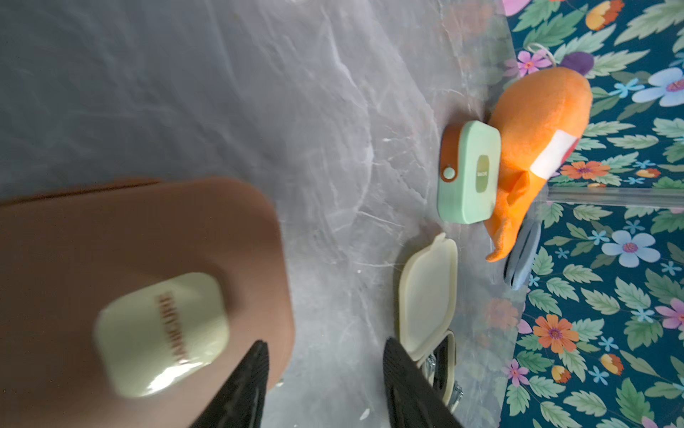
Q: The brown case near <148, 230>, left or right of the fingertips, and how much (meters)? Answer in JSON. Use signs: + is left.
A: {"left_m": 0.066}
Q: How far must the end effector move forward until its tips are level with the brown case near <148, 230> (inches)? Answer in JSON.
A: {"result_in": 0.5}
